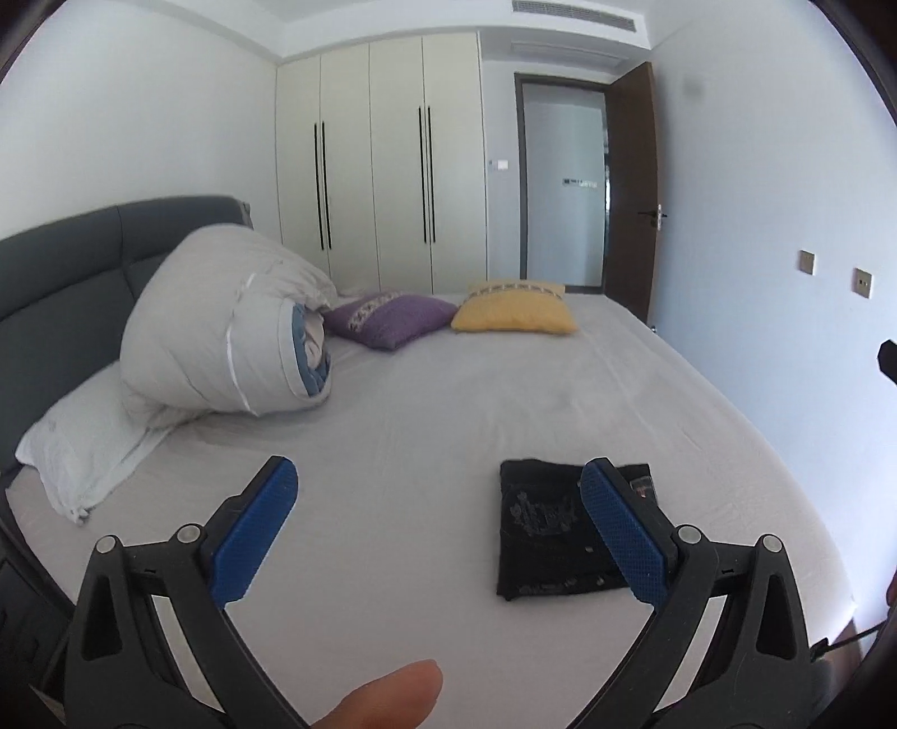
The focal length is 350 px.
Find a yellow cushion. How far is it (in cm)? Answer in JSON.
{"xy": [496, 304], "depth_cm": 124.4}
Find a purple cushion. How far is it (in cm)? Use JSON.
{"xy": [391, 320], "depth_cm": 114.2}
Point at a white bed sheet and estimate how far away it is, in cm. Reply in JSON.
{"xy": [378, 573], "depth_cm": 42.6}
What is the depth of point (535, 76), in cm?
220.7
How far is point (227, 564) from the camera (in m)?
0.063
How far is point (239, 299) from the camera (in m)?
0.661
